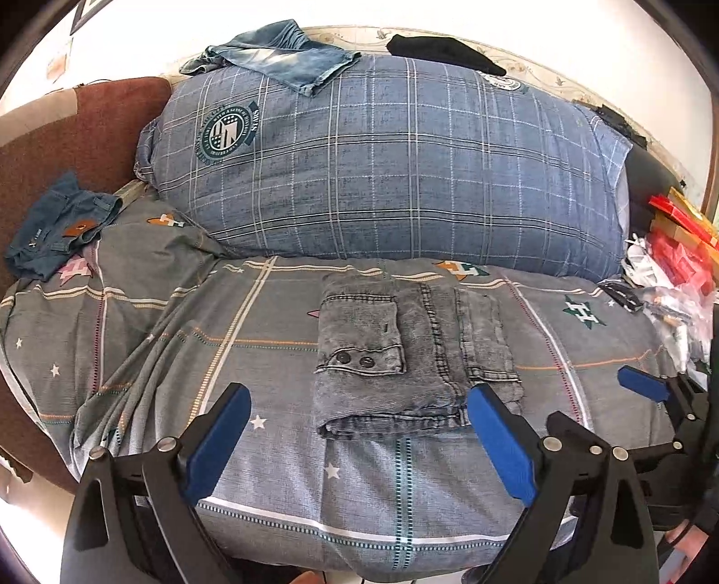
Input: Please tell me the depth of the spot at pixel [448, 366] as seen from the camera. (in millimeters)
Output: 304
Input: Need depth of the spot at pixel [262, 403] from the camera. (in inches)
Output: 10.7
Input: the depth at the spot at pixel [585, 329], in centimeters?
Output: 37.6
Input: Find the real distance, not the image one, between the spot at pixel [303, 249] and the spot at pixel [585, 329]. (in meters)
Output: 0.576
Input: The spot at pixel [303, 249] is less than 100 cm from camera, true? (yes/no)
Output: yes
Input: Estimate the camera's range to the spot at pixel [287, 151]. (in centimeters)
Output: 49.0
